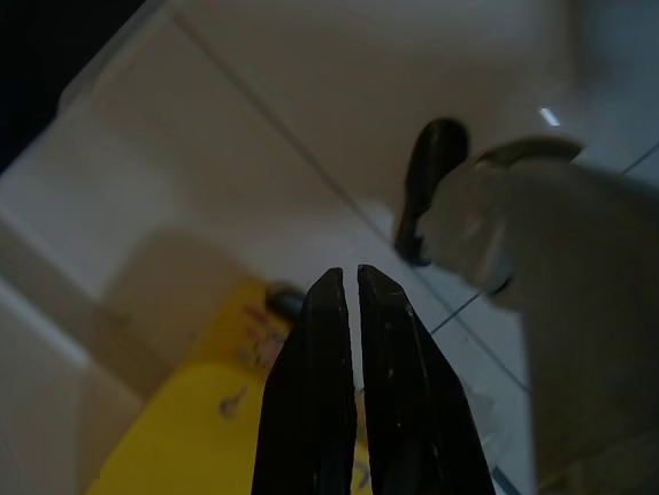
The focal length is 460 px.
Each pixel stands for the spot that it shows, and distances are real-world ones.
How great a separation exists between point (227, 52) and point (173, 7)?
2.97 inches

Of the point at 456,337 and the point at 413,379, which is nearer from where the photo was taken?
the point at 413,379

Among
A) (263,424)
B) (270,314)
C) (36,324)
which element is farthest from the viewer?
(270,314)

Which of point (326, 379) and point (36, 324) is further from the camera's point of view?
point (36, 324)

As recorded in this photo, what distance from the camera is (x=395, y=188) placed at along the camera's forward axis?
0.61 metres

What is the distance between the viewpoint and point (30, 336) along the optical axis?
0.49m

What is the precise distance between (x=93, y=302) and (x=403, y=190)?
1.404 feet

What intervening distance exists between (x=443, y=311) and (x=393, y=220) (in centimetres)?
15.6

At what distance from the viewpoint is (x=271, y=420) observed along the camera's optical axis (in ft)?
0.23

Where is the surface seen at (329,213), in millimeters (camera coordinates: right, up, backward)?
(0, 45, -614)

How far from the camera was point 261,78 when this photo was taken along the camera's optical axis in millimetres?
560

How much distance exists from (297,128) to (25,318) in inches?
14.94

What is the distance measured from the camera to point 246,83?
1.835ft

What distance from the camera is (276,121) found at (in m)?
0.57

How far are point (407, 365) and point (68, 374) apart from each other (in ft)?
1.76

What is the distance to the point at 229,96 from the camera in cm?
56.1

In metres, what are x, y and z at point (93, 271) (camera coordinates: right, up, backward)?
(-0.305, -0.030, -0.588)

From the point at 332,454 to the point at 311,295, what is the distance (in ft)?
0.11

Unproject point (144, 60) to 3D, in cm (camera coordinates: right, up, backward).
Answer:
(-21.7, 21.9, -52.8)

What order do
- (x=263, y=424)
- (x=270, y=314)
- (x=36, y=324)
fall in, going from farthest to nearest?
(x=270, y=314) → (x=36, y=324) → (x=263, y=424)

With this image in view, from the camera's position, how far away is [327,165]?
59.5 centimetres

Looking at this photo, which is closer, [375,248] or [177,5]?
[177,5]

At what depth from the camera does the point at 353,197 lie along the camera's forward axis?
24.02 inches
